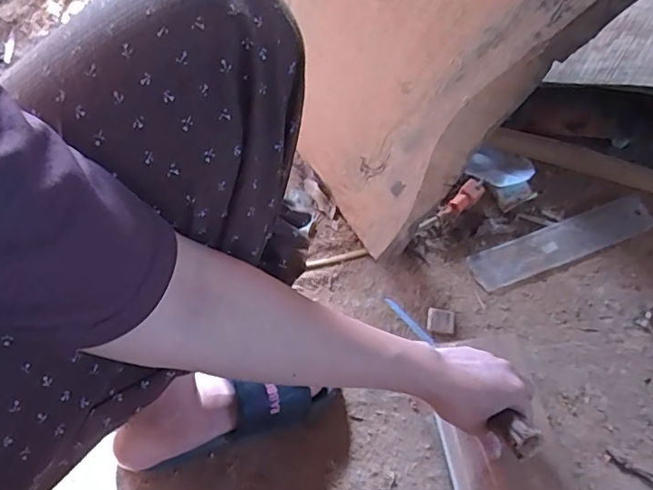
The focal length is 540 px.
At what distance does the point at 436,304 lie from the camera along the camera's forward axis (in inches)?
27.47

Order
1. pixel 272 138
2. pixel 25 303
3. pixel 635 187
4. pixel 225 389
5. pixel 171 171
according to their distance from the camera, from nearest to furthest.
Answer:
pixel 25 303
pixel 171 171
pixel 272 138
pixel 225 389
pixel 635 187

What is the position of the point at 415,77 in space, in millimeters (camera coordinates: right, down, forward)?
(96, -182, 592)

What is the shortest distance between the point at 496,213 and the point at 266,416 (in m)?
0.421

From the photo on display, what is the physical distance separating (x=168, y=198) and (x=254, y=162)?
57mm

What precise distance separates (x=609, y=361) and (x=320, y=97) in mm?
495

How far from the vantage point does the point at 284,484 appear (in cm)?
59.5

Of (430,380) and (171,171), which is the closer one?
(171,171)

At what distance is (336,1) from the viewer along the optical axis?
26.49 inches

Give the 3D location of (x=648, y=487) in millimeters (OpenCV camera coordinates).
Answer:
(348, 262, 594)

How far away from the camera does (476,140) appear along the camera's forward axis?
1.873 ft

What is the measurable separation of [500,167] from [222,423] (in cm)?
52.4

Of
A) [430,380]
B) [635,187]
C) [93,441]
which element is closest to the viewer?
[93,441]

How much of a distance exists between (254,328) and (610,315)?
534 millimetres

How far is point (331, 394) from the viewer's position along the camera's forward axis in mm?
621

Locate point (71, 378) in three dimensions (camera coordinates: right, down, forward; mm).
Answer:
(-163, 85, 341)

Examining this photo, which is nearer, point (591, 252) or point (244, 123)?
point (244, 123)

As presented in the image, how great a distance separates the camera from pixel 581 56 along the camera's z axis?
2.485 ft

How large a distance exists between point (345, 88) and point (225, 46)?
0.422m

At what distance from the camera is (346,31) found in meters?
0.670

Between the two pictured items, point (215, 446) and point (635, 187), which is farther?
point (635, 187)

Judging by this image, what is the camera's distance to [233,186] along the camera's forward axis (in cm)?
33.0

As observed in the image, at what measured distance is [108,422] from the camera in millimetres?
381
